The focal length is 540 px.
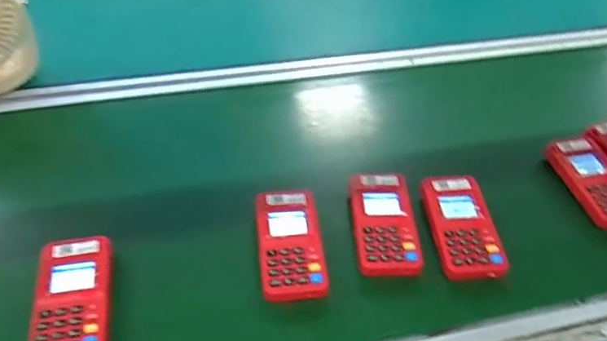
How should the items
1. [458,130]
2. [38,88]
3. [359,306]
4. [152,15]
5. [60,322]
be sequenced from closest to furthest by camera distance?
1. [60,322]
2. [359,306]
3. [38,88]
4. [152,15]
5. [458,130]

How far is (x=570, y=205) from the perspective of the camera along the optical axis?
605mm

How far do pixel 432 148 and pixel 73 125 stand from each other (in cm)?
125.6

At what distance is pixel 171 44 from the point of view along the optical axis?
1.03 meters

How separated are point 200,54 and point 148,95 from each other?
0.33 metres

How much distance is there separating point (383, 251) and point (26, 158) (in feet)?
1.65

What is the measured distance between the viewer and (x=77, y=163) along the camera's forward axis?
0.77 metres

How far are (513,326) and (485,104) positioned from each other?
1.30m

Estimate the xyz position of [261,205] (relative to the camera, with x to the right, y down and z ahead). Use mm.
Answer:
(-43, 37, 568)

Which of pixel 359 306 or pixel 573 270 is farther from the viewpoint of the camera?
pixel 573 270

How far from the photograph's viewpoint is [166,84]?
82.7 cm

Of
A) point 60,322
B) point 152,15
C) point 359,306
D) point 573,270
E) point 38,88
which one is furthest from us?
point 152,15

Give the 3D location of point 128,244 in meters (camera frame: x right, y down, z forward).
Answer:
(-0.272, 0.114, 0.846)

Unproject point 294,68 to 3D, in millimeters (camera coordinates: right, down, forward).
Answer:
(-14, -160, 853)

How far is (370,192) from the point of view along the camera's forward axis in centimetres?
59.5

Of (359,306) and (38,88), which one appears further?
(38,88)

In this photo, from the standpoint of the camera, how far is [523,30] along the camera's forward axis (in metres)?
1.88

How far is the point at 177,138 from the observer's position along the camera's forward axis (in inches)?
34.38

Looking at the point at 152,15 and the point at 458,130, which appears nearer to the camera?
the point at 152,15

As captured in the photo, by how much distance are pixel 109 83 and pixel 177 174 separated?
180 mm

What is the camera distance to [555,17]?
182.6 centimetres

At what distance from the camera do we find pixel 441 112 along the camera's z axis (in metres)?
1.72

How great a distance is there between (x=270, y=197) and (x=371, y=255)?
12.3 cm
